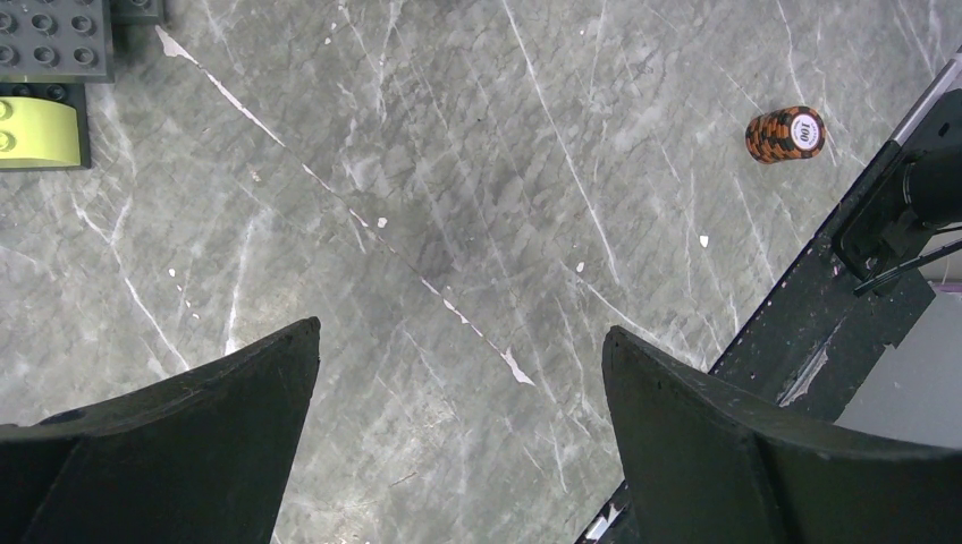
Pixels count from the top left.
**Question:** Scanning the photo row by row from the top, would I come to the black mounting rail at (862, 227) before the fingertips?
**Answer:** Yes

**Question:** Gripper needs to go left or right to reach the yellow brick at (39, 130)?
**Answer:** Left

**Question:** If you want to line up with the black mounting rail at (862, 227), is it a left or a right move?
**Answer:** Right

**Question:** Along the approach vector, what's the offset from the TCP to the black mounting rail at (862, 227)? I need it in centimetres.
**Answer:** 20.8 cm

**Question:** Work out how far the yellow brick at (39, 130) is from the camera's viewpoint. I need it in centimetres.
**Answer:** 25.3 cm

